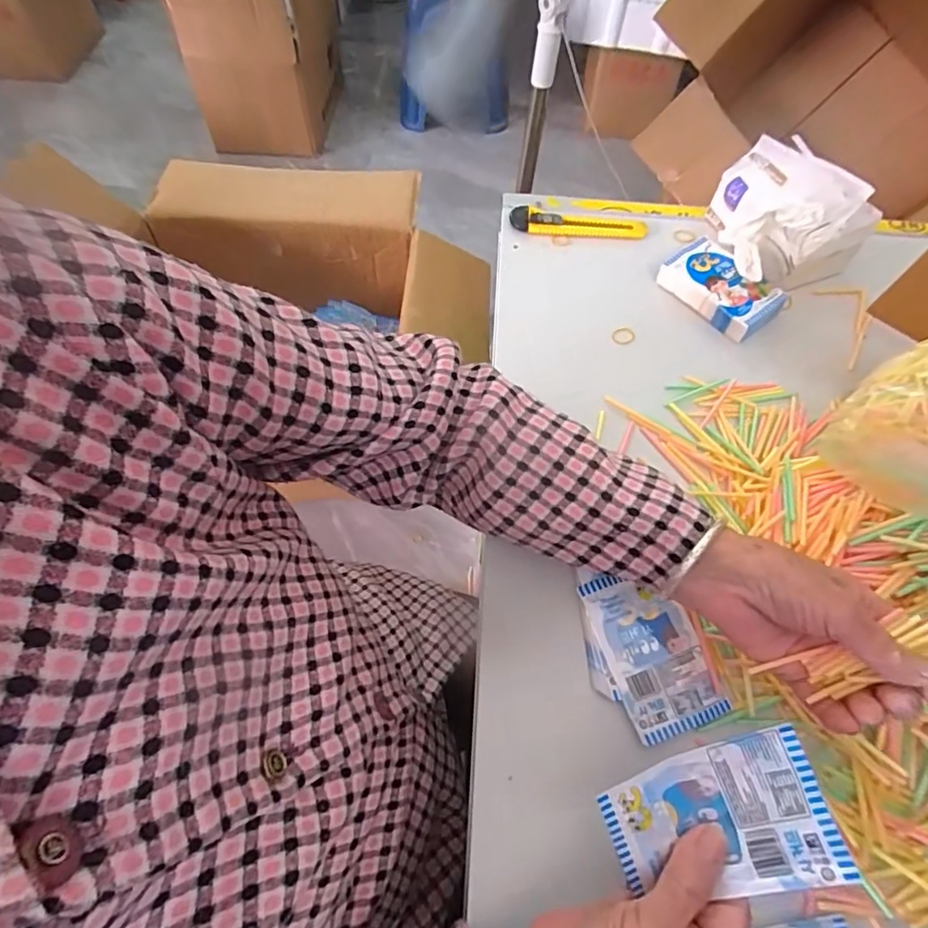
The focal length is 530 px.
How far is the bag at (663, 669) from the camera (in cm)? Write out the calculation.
Edges: (581, 571), (662, 742)
Actual size ≈ 13.0 cm
Apparent size = √((662 - 581)² + (742 - 571)²) = 189 px
Depth = focal length · actual size / apparent size = 530 · 13.0 / 189 = 36.5 cm
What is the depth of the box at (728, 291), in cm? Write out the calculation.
Edges: (673, 256), (767, 323)
Actual size ≈ 11.5 cm
Apparent size = √((767 - 673)² + (323 - 256)²) = 115 px
Depth = focal length · actual size / apparent size = 530 · 11.5 / 115 = 53.0 cm
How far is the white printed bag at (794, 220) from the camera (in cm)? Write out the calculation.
Edges: (840, 166), (746, 280)
Actual size ≈ 14.6 cm
Apparent size = √((840 - 746)² + (280 - 166)²) = 148 px
Depth = focal length · actual size / apparent size = 530 · 14.6 / 148 = 52.3 cm
